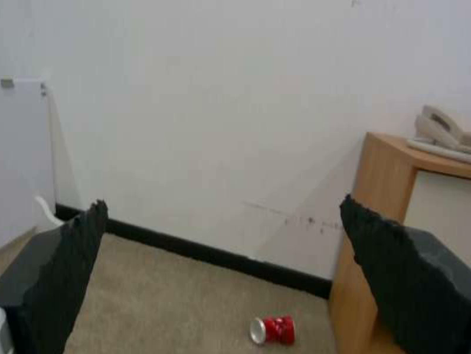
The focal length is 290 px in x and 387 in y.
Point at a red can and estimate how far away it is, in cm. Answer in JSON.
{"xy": [271, 329], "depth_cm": 78.0}
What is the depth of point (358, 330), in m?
0.689
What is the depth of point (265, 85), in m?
0.871
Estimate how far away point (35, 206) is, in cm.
105.1
